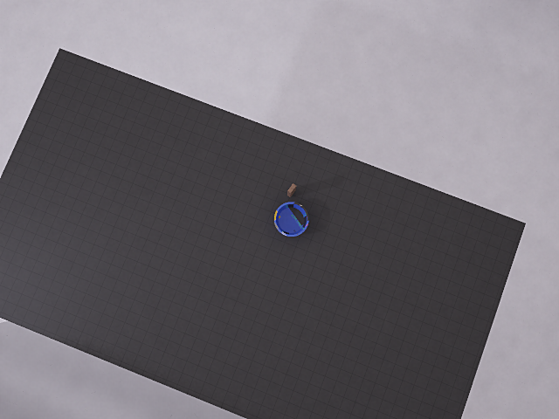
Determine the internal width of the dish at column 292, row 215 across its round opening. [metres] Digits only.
0.063
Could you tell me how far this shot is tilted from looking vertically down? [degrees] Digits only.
6
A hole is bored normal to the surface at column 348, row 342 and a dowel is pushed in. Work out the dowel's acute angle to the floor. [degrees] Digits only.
90
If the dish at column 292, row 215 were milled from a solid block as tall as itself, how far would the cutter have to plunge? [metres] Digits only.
0.026
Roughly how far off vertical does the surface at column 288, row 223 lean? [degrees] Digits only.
90
